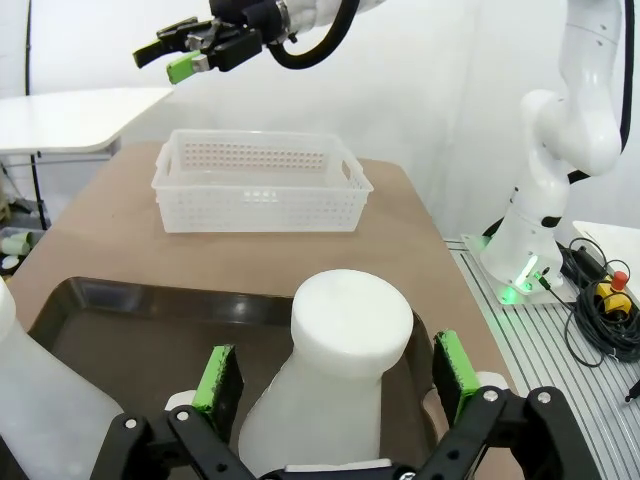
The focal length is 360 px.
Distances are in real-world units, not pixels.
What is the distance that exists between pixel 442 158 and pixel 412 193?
3.001 feet

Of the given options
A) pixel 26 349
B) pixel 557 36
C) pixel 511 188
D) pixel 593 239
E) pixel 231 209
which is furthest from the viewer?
pixel 511 188

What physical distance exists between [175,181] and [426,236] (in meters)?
0.406

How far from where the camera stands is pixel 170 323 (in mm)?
330

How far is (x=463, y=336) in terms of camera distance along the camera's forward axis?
385mm

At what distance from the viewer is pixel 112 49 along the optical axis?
1041 millimetres

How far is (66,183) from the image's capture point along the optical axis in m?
1.474

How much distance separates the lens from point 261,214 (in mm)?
467

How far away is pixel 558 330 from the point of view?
613 millimetres

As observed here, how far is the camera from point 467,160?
1.469 meters

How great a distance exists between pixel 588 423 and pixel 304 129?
1281 mm

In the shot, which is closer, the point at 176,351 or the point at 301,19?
the point at 176,351

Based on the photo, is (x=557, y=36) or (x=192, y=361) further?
(x=557, y=36)

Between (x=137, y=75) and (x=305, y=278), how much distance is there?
1164mm

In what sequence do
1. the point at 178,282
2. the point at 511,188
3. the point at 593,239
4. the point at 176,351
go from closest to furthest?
the point at 176,351, the point at 178,282, the point at 593,239, the point at 511,188

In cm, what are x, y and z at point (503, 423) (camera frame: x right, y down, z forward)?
(5.6, 5.4, 9.1)

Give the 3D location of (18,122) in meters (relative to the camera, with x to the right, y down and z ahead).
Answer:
(-0.900, -0.367, 0.765)

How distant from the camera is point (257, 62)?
1176 millimetres

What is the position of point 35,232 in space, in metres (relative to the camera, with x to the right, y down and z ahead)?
(-1.444, -0.065, 1.440)

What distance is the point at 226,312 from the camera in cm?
34.6

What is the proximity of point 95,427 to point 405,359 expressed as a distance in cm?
27.9

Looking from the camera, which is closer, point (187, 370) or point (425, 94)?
point (187, 370)

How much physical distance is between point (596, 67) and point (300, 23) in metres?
0.472
